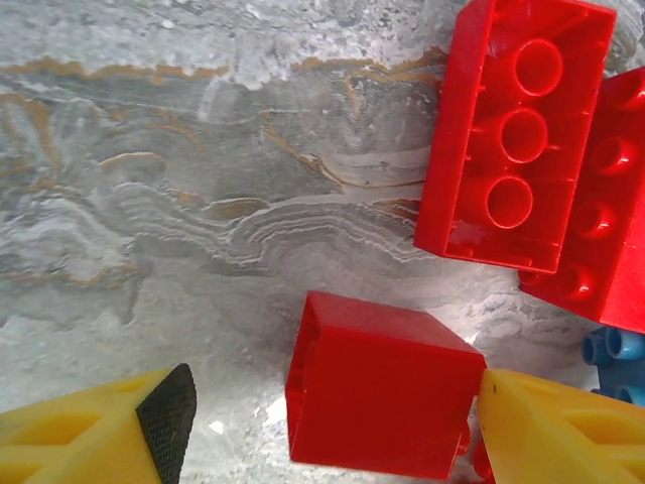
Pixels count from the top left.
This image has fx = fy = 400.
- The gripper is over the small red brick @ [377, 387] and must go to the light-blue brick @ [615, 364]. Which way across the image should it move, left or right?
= right
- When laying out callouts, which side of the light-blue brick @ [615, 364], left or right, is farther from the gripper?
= right
